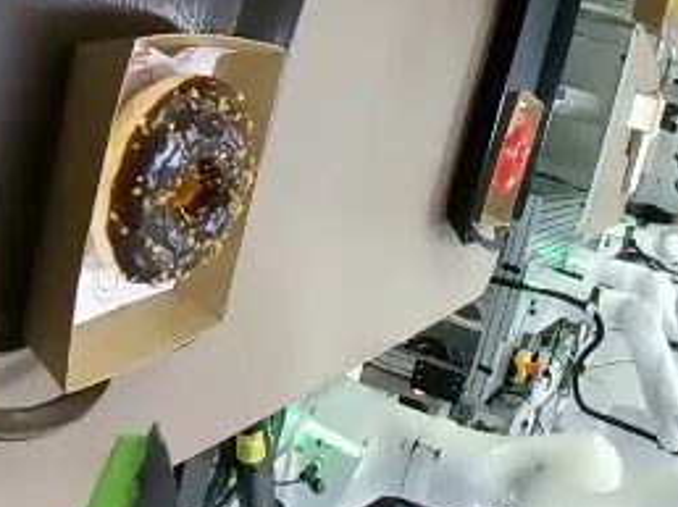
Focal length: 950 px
Query: Let me know the depth of point (106, 345). Measure in millimeters.
Result: 405 millimeters
Query: Compare point (69, 14) with point (395, 466): which one is closer to the camera?
Result: point (69, 14)
Query: Give me the depth of point (77, 45). Measure in millimeters.
Result: 359 millimeters
Query: Which is closer: point (69, 229), point (471, 127)?
Result: point (69, 229)
